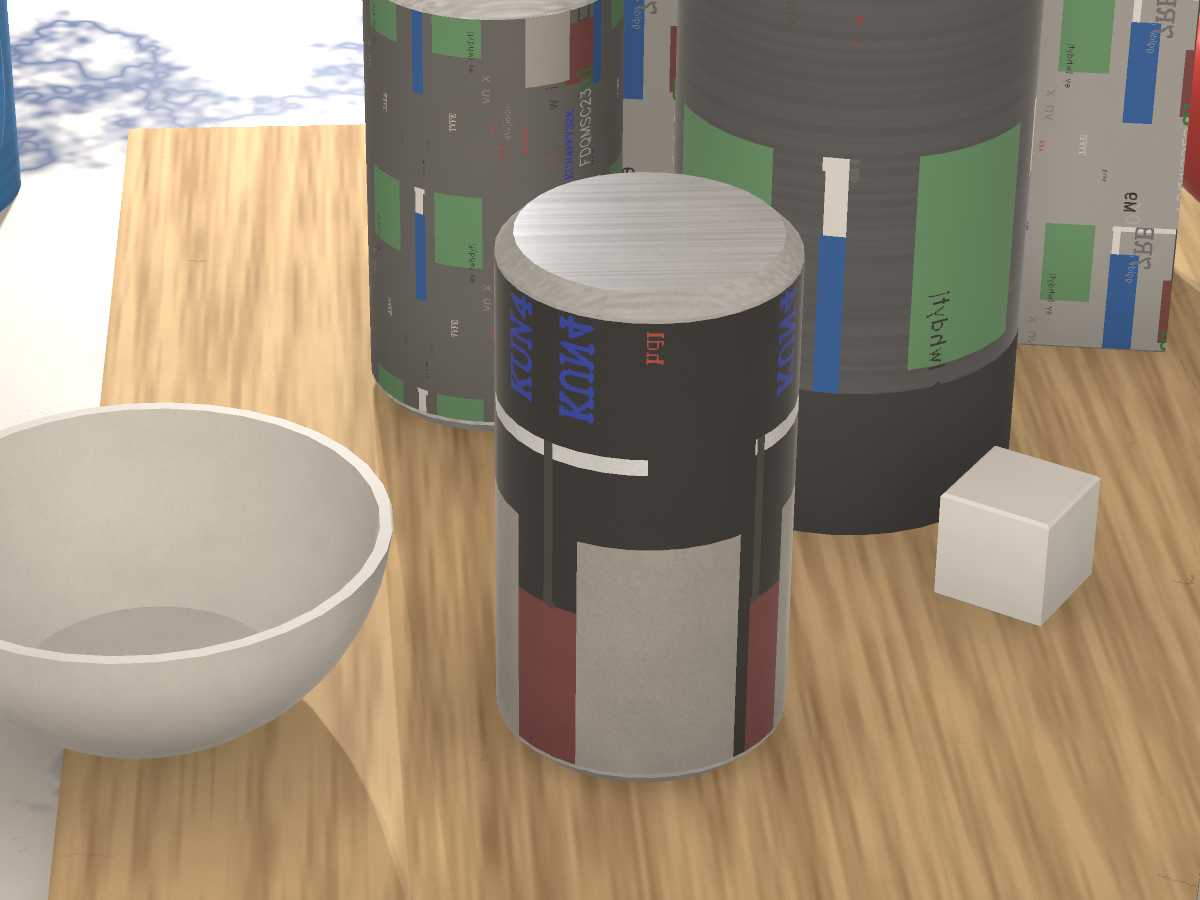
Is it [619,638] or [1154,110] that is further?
[1154,110]

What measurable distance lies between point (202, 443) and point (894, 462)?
169 mm

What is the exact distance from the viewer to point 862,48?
32.35 inches

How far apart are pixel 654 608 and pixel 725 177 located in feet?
0.438

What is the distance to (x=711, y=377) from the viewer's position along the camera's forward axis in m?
0.741

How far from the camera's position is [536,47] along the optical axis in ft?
2.868

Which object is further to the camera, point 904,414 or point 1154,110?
point 1154,110

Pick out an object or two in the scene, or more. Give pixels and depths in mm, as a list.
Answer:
- can [645,472]: 749 mm
- block [1016,535]: 842 mm

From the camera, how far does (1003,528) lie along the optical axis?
843mm

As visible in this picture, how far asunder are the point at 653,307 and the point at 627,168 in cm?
23.1

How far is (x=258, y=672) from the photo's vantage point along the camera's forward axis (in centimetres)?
76.4

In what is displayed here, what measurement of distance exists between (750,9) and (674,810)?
0.614ft

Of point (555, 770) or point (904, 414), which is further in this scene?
point (904, 414)

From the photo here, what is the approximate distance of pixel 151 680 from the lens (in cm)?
75.4

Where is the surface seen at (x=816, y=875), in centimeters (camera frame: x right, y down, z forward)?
(4.6, 9.1, 76.4)

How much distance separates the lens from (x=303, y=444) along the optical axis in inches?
32.94

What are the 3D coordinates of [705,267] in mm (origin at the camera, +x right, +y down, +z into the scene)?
(22, -38, 743)

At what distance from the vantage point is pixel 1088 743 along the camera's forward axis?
2.653 feet
